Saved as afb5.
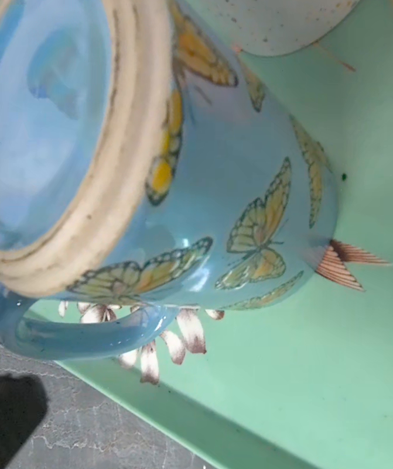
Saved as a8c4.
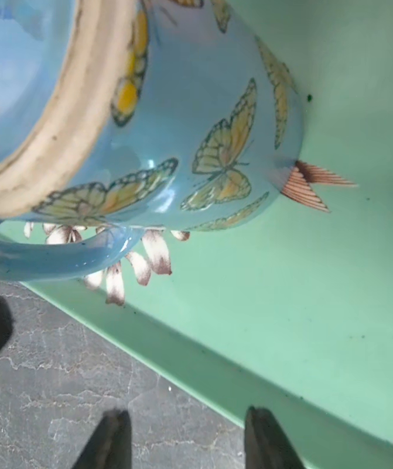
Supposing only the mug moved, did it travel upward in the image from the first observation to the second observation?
yes
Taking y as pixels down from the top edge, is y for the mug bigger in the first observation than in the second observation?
yes
